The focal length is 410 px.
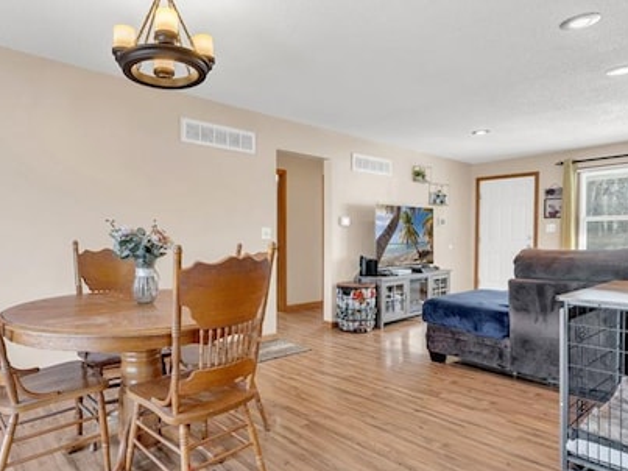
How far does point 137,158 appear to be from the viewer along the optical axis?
3.27 metres

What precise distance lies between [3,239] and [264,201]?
2357 mm

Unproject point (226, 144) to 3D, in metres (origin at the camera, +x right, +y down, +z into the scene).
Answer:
(-0.87, -0.88, 3.94)

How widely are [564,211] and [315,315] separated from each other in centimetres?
399

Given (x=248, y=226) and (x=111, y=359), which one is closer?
(x=111, y=359)

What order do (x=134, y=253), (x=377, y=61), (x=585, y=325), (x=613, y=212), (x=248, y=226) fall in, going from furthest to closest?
(x=613, y=212) → (x=248, y=226) → (x=377, y=61) → (x=585, y=325) → (x=134, y=253)

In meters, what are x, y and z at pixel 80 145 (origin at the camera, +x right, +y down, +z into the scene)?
(-1.79, -0.68, 2.93)

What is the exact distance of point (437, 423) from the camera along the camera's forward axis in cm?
247

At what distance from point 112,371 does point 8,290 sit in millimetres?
948

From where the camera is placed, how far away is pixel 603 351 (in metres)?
2.71

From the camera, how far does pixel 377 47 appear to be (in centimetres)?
296

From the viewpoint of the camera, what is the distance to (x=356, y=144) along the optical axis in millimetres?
5461

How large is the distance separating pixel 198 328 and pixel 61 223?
80.5 inches

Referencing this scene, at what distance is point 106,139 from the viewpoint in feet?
10.1

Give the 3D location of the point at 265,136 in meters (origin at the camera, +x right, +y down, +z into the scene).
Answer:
(-0.54, -1.04, 4.32)

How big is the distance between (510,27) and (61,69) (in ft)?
10.1

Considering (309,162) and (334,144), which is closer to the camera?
(334,144)

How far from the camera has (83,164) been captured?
116 inches

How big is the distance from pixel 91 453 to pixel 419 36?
3.12m

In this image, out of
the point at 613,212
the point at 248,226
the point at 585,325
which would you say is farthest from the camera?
the point at 613,212

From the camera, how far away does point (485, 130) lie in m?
5.37

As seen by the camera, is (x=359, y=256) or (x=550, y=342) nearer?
(x=550, y=342)

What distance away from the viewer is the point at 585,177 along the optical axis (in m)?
6.62
